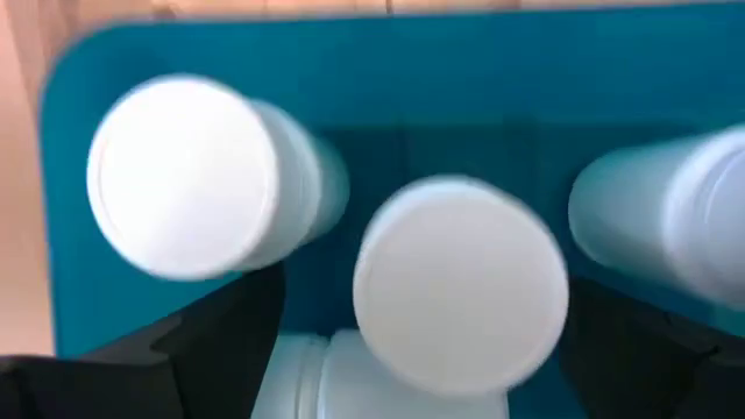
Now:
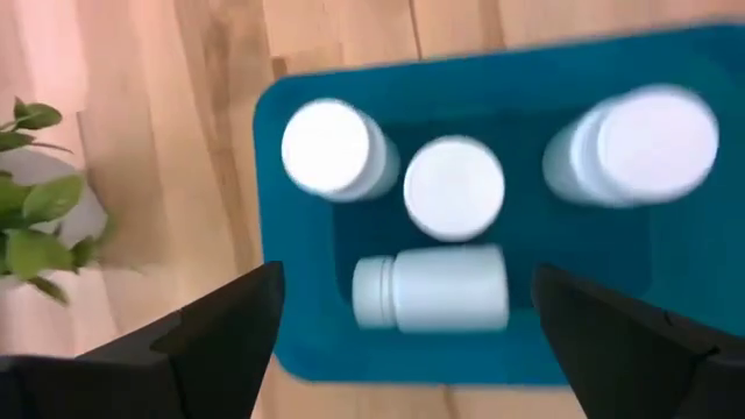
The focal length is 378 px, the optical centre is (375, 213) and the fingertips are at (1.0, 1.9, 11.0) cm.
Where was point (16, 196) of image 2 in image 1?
out of view
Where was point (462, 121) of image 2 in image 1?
[457, 130]
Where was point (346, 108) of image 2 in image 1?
[230, 99]
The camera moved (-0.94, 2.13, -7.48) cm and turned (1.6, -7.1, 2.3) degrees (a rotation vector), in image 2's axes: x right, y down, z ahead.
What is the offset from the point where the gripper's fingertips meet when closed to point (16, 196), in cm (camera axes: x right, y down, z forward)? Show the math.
Match in image 1: out of view, so can't triangulate
Depth by eye ~ 18.1 cm
Right of the camera ~ -17.4 cm
Down from the camera ~ -0.8 cm
Offset = (right, down, depth) - fingertips = (-17.4, -0.8, 18.1) - (1.0, 1.9, 11.0) = (-18.4, -2.7, 7.1) cm
Is that point where the fingertips would close? no
